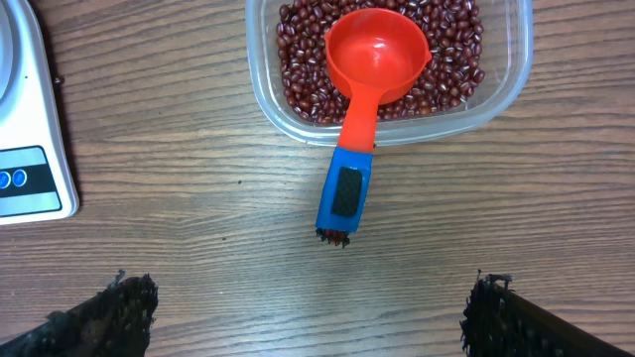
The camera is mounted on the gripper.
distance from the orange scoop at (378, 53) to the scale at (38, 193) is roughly 29.4 cm
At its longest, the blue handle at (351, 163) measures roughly 4.3 cm.
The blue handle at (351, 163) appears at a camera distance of 17.6 cm.
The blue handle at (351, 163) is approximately 2.3 cm in width.
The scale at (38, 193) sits 26.4 cm from the camera.
